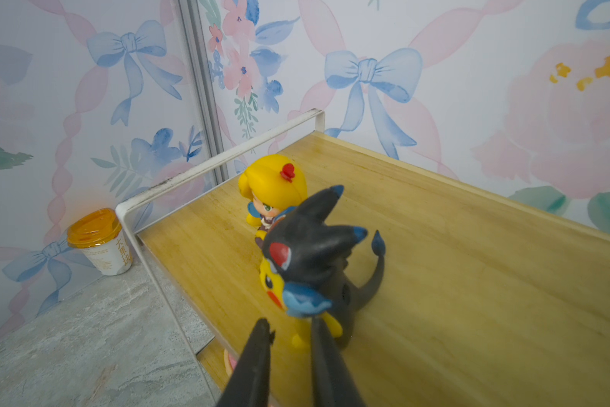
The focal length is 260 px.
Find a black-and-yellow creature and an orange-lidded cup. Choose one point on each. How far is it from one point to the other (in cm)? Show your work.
Black-and-yellow creature: pixel (306, 249), depth ≈ 9.1 cm
Orange-lidded cup: pixel (95, 232), depth ≈ 48.8 cm
Difference across the image ≈ 38.2 cm
Depth difference = 48.8 - 9.1 = 39.7 cm
Straight-line distance = sqrt(difference across the image^2 + depth difference^2) = sqrt(38.2^2 + 39.7^2) = 55.1 cm
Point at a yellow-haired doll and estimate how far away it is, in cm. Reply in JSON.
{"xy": [272, 184], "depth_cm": 12.7}
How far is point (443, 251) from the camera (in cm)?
15.5
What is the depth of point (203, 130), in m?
0.67
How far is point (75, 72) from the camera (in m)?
0.44
